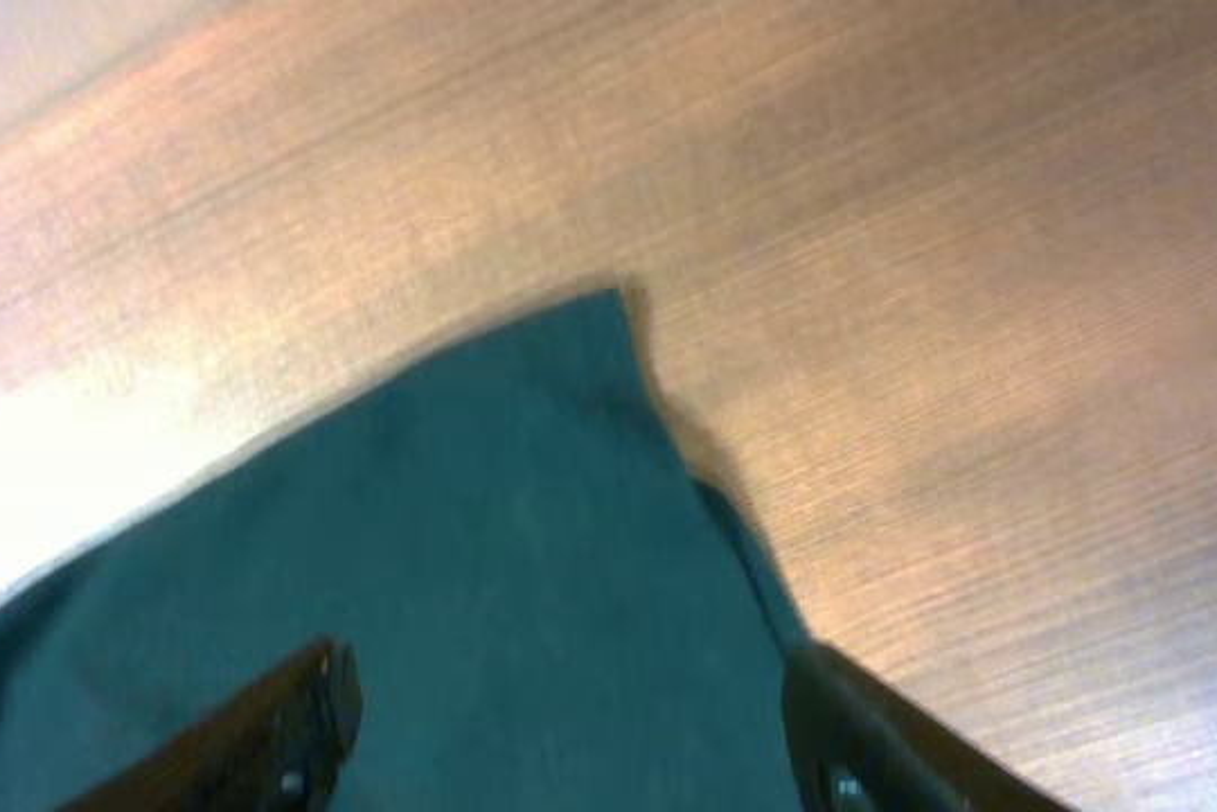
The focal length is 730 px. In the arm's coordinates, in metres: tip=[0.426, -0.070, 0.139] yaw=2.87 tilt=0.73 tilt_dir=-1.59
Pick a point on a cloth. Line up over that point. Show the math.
Cloth: pixel (478, 531)
Where the gripper would land: (673, 636)
Gap right in the picture ≈ -0.067 m
Gap up in the picture ≈ 0.035 m
Picture right, in the arm's axes = (cos(yaw), sin(yaw)) = (cos(2.87), sin(2.87)) = (-0.963, 0.268)
Picture up, in the arm's axes = (-sin(yaw), cos(yaw)) = (-0.268, -0.963)
Move = gap right · picture right + gap up · picture up = -0.067 · (-0.963, 0.268) + 0.035 · (-0.268, -0.963) = (0.055, -0.052) m
Goal = tip + move = (0.426, -0.070) + (0.055, -0.052) = (0.481, -0.122) m
Length of the move = √(0.055² + (-0.052)²) = 0.076 m
Lined up already (within 0.02 m)? 0.076 ≥ 0.02, so no
